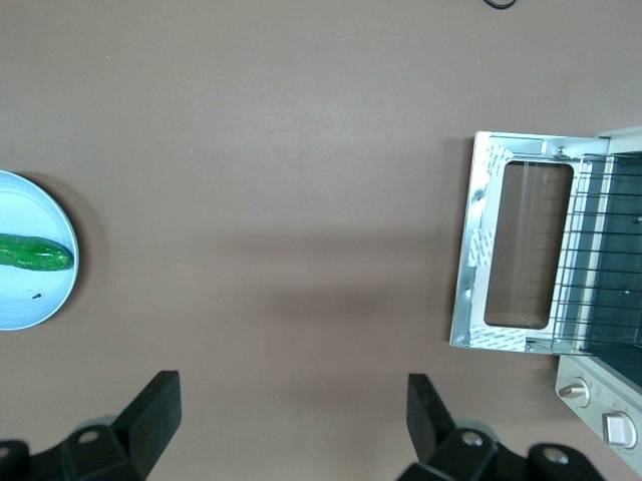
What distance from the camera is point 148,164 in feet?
1.753

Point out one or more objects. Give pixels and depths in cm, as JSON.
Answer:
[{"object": "flat door", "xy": [477, 251], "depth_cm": 50.8}]

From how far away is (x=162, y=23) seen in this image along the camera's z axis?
1.658ft

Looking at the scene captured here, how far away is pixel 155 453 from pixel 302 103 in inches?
18.65

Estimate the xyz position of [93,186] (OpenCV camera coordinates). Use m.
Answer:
(-0.327, -0.077, 0.541)

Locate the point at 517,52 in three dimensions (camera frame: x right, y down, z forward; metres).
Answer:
(0.252, -0.248, 0.503)

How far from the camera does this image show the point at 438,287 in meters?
0.555

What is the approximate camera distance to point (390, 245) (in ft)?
1.793

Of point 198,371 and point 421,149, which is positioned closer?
point 421,149

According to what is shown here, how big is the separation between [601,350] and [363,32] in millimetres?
524

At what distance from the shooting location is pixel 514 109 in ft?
1.686

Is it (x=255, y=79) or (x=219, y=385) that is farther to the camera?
(x=219, y=385)

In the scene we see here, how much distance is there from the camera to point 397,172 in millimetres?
530

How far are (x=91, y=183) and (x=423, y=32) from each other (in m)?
0.498

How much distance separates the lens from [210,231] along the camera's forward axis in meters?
0.548

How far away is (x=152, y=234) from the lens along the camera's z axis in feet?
1.803

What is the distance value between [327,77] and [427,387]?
47.1 centimetres
